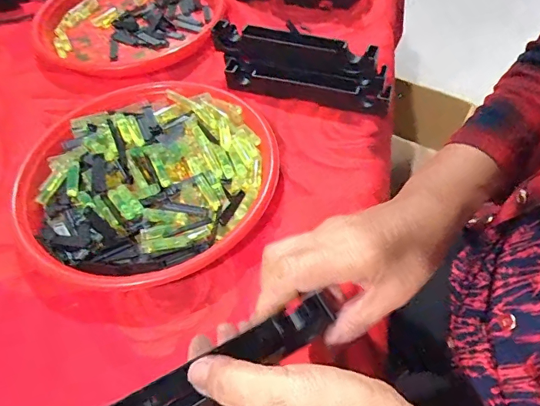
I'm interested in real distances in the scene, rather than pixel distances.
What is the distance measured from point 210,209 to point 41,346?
0.177m

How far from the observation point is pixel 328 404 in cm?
21.5

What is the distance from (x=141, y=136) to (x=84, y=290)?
17.3 centimetres

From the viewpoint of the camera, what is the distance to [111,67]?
581 millimetres

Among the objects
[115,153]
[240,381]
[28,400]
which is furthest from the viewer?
[115,153]

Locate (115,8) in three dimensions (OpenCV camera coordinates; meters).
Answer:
(-0.221, -0.279, 0.656)

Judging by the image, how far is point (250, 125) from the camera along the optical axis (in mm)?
480

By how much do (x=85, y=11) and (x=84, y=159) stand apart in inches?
12.36

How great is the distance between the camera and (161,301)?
38.9 centimetres

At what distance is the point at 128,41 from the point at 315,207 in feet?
1.195

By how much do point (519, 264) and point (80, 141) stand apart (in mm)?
428

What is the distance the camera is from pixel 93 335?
0.376 meters

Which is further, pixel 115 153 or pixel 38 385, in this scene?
pixel 115 153

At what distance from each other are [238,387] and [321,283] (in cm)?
8.0

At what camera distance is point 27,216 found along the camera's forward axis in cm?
43.6

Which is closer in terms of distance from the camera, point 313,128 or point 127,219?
point 127,219

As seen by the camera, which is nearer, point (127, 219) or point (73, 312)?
point (73, 312)

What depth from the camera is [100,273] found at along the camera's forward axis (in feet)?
1.278

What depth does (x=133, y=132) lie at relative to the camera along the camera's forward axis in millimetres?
481

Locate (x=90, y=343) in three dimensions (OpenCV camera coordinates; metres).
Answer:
(-0.145, 0.114, 0.374)

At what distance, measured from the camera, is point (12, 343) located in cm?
37.6

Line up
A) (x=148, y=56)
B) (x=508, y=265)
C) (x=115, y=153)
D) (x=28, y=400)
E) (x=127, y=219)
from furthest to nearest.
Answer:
(x=148, y=56), (x=115, y=153), (x=127, y=219), (x=28, y=400), (x=508, y=265)

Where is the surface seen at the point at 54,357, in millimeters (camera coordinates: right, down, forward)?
(-172, 123, 370)
